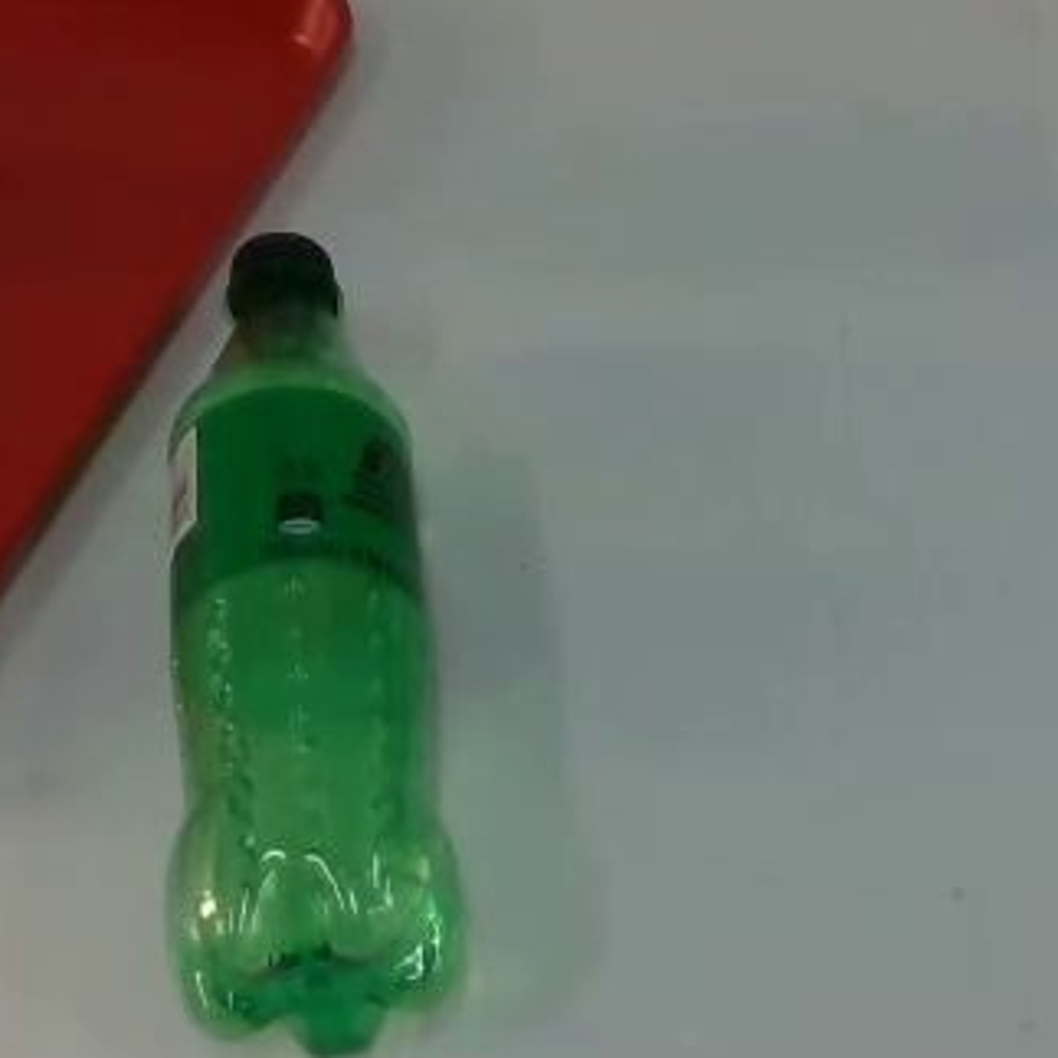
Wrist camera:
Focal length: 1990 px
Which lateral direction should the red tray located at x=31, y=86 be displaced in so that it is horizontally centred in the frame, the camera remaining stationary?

Right

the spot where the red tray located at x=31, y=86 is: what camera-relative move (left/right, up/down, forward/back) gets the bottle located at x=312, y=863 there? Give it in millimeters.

134 millimetres left, 236 millimetres up, 246 millimetres forward

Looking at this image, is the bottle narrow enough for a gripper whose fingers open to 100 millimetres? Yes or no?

Yes

